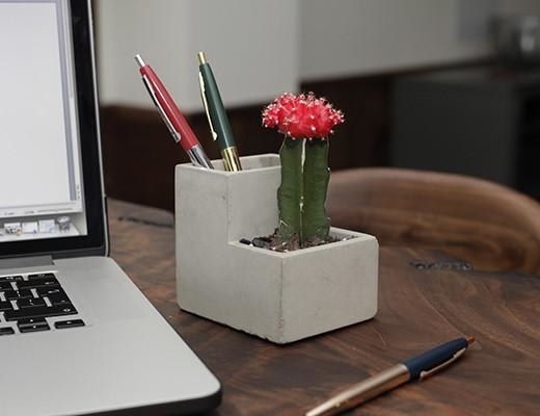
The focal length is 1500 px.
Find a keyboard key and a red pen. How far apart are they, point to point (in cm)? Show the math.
Keyboard key: at (41, 312), depth ≈ 82.9 cm
Red pen: at (172, 115), depth ≈ 89.2 cm
Difference across the image ≈ 13.2 cm
Depth difference = 89.2 − 82.9 = 6.3 cm
Distance = √(difference across the image² + depth difference²) = √(13.2² + 6.3²) = 14.6 cm
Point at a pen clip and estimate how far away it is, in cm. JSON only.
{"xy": [206, 105], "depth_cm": 89.3}
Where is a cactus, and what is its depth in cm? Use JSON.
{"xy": [303, 164], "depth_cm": 85.9}
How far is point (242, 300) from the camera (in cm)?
85.4
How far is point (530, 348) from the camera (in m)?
0.844
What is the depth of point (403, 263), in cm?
102.5
